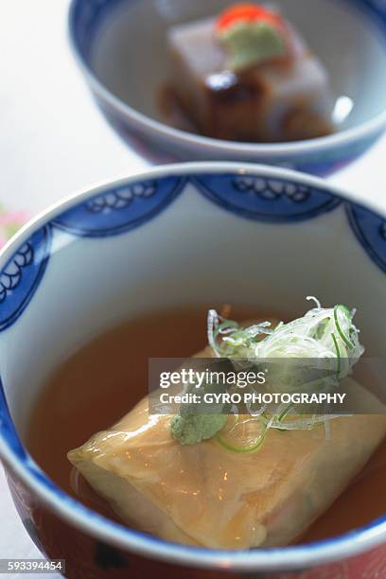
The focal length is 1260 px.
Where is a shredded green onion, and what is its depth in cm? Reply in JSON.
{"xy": [288, 343], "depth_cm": 28.1}
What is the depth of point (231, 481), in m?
0.272
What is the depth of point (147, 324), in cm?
32.4
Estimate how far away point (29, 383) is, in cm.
29.3
